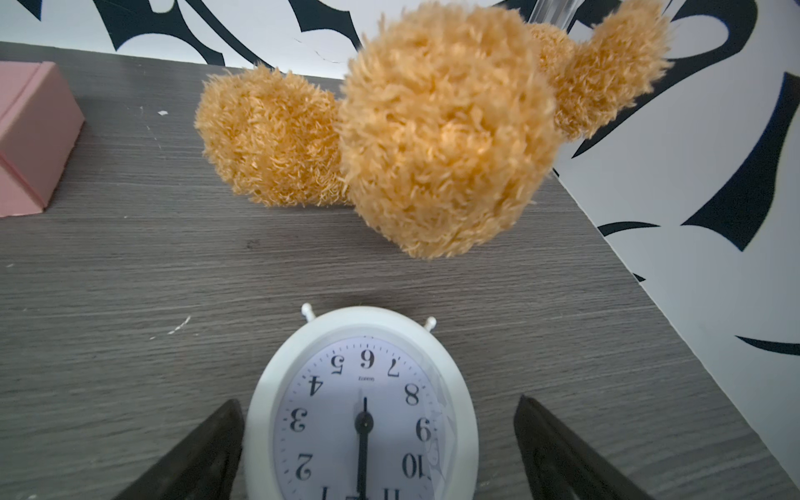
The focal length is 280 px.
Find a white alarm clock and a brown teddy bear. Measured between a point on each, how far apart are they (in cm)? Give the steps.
White alarm clock: at (351, 365), depth ≈ 11.5 cm
Brown teddy bear: at (471, 89), depth ≈ 6.6 cm
Gap across the image ≈ 8.6 cm
Depth gap = 11.5 - 6.6 = 4.9 cm
Straight-line distance = √(gap across the image² + depth gap²) = √(8.6² + 4.9²) = 9.9 cm
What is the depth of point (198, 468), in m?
0.067
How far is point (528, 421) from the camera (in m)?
0.089
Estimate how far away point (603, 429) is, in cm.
15.6
